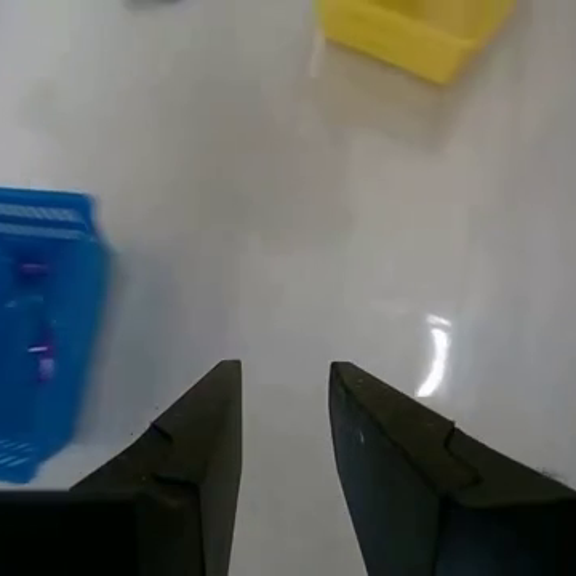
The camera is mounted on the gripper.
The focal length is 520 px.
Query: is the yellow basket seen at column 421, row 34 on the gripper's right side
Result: yep
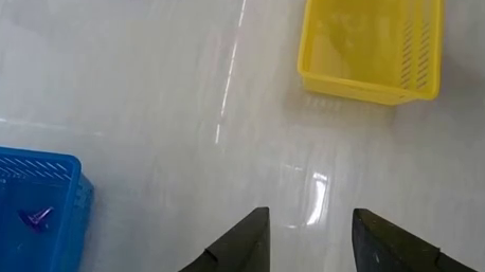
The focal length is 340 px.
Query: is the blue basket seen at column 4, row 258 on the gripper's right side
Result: nope
